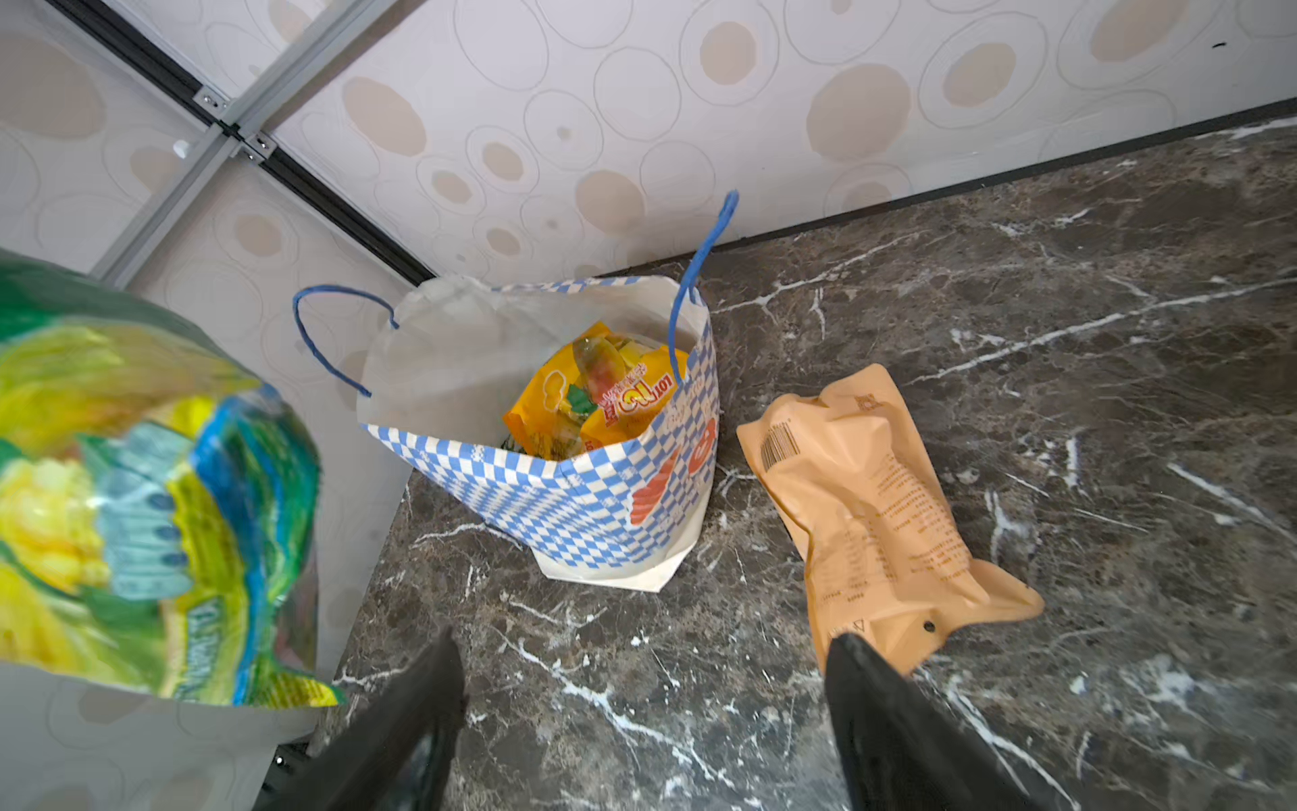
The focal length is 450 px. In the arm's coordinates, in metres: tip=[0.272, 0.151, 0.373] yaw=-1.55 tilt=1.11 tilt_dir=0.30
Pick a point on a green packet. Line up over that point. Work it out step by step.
Green packet: at (159, 463)
Spot straight below the gripper: (866, 694)
Error right in the image ≈ -0.061 m
Error up in the image ≈ 0.028 m
Image right, in the arm's axes = (cos(yaw), sin(yaw)) = (cos(-1.55), sin(-1.55)) = (0.021, -1.000)
Image up, in the arm's axes = (-sin(yaw), cos(yaw)) = (1.000, 0.021)
Move = error right × image right + error up × image up = -0.061 × (0.021, -1.000) + 0.028 × (1.000, 0.021) = (0.027, 0.062) m
Target = tip + move = (0.272, 0.151) + (0.027, 0.062) = (0.299, 0.213) m
Distance to move = √(0.027² + 0.062²) = 0.068 m
Lined up before moving (within 0.02 m)? 0.068 ≥ 0.02, so no
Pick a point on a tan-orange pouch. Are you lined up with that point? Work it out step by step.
Tan-orange pouch: at (898, 584)
Spot straight below the gripper: (866, 694)
Error right in the image ≈ 0.045 m
Error up in the image ≈ 0.062 m
Image right, in the arm's axes = (cos(yaw), sin(yaw)) = (cos(-1.55), sin(-1.55)) = (0.021, -1.000)
Image up, in the arm's axes = (-sin(yaw), cos(yaw)) = (1.000, 0.021)
Move = error right × image right + error up × image up = 0.045 × (0.021, -1.000) + 0.062 × (1.000, 0.021) = (0.063, -0.044) m
Target = tip + move = (0.272, 0.151) + (0.063, -0.044) = (0.335, 0.107) m
Distance to move = √(0.063² + (-0.044)²) = 0.077 m
Lined up (within 0.02 m)? 0.077 ≥ 0.02, so no
